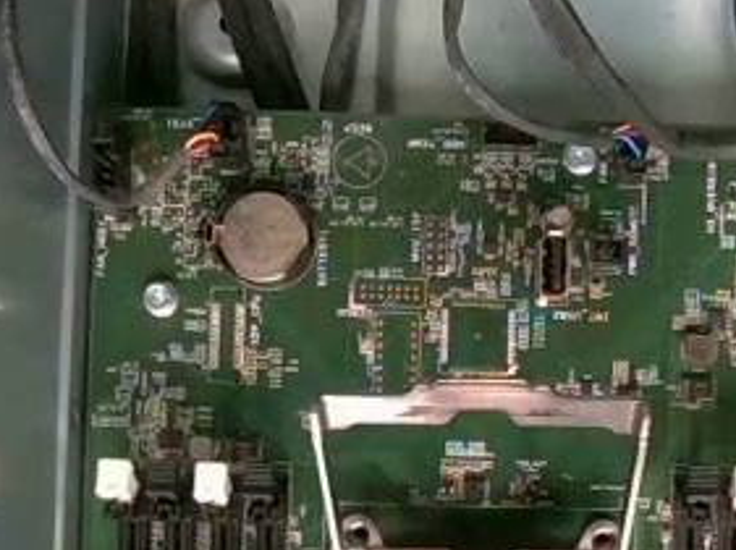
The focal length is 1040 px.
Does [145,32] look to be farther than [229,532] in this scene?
Yes

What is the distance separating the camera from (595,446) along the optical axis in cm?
22.9

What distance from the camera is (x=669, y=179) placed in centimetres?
23.6

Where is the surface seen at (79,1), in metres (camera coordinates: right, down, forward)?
(-0.063, -0.060, 0.249)

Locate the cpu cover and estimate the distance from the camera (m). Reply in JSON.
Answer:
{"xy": [478, 430], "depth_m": 0.233}

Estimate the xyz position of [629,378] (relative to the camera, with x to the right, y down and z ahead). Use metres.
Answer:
(0.060, 0.024, 0.231)

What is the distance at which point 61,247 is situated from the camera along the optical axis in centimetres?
24.0

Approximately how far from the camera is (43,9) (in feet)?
0.76

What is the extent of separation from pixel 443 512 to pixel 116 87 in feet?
0.42

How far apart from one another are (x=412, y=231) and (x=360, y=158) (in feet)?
0.07

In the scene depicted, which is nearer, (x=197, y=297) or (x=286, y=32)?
(x=197, y=297)

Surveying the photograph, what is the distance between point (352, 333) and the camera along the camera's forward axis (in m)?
0.24

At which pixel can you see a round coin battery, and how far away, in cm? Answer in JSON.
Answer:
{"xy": [265, 234], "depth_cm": 24.0}

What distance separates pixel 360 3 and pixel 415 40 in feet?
0.05

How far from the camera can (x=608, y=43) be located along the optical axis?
0.837 feet

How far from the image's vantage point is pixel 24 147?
0.23 metres

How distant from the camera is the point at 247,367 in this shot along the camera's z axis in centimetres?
24.2

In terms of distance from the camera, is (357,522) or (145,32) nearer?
(357,522)

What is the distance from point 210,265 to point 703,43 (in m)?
0.13
